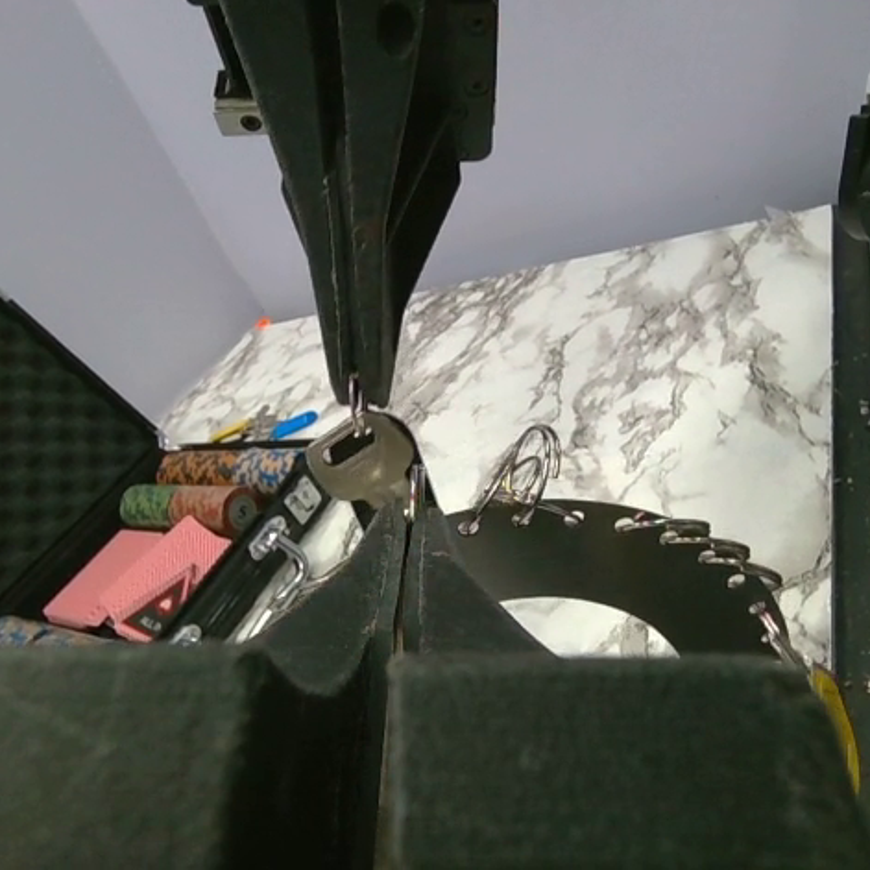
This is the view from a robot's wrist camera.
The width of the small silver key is three centimetres.
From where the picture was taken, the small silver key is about eighteen centimetres away.
